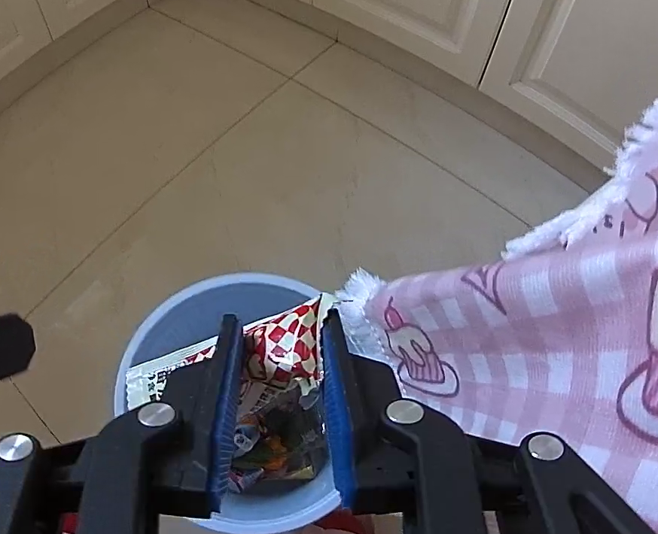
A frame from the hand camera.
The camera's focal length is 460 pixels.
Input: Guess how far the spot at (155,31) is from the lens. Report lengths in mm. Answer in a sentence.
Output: From where the picture was taken, the spot at (155,31) is about 954 mm away.
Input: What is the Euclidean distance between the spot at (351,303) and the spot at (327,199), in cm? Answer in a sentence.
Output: The spot at (351,303) and the spot at (327,199) are 55.9 cm apart.
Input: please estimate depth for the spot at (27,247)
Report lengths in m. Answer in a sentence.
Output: The depth of the spot at (27,247) is 0.699 m.
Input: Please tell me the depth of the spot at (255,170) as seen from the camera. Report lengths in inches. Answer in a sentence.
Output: The distance between the lens and the spot at (255,170) is 31.6 in.
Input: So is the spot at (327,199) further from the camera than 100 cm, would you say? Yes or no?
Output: No
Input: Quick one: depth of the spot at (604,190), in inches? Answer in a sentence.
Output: Seen from the camera, the spot at (604,190) lies at a depth of 8.0 in.
